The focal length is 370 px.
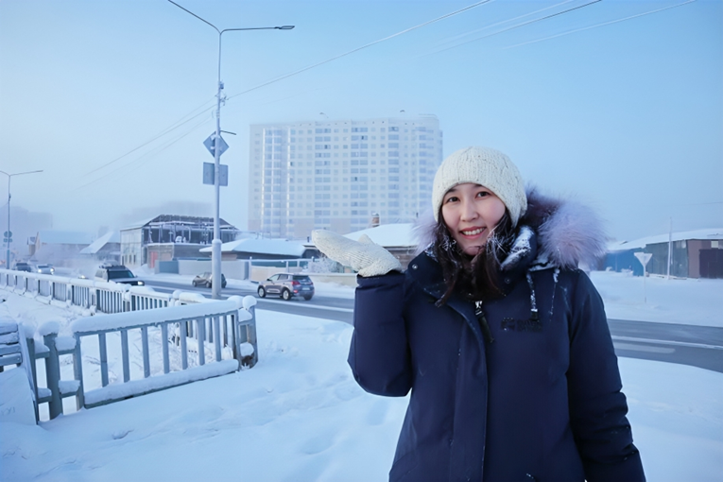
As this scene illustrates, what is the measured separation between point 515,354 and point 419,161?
36.7 ft

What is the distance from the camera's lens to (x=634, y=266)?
2120cm

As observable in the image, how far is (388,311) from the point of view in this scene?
1.24 m

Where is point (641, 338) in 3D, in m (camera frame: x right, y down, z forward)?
(6.59, 2.30, 8.77)

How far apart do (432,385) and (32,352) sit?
377 centimetres

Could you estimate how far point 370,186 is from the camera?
44.9ft

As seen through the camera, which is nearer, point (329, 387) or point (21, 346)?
point (21, 346)

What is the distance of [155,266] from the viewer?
27891mm

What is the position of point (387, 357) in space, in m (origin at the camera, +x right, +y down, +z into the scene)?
(0.09, 0.39, 1.25)

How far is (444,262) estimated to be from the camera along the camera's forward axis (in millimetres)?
1313

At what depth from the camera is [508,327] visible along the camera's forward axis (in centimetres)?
117

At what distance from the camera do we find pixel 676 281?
1827 cm

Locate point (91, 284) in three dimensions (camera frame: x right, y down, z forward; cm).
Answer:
(-695, 111, 957)

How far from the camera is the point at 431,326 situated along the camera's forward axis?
1.26 meters

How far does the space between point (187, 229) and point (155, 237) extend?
2288mm

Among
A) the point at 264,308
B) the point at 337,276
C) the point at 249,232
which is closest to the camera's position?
the point at 264,308

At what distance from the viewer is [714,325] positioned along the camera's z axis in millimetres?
11070

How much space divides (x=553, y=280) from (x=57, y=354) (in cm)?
418

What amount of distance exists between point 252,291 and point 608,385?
72.5ft

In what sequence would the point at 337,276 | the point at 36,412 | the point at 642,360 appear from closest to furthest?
the point at 36,412, the point at 642,360, the point at 337,276

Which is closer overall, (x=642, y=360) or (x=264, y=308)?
(x=642, y=360)

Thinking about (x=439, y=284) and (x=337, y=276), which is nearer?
(x=439, y=284)

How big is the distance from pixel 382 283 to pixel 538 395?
591 mm
